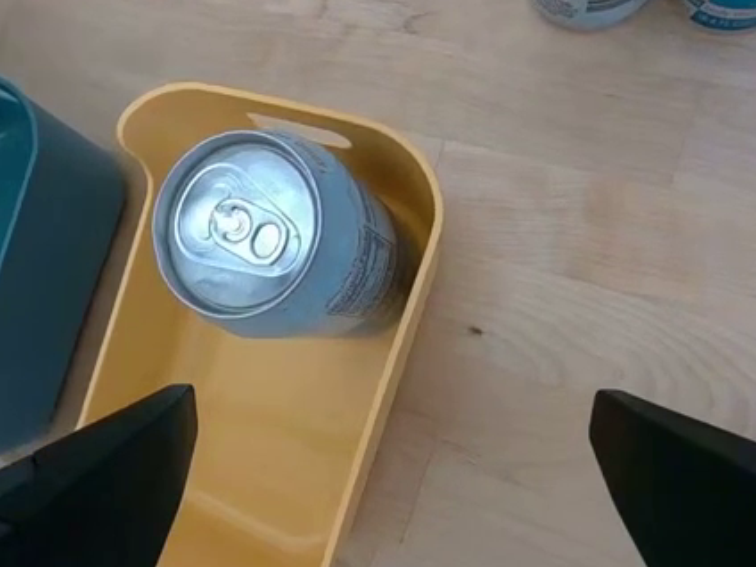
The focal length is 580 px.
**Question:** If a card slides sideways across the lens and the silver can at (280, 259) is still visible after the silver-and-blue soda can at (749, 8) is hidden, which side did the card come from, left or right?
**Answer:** Right

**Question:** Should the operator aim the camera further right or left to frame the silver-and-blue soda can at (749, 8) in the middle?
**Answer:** Right

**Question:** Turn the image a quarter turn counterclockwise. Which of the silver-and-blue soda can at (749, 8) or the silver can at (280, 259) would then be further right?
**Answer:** The silver can

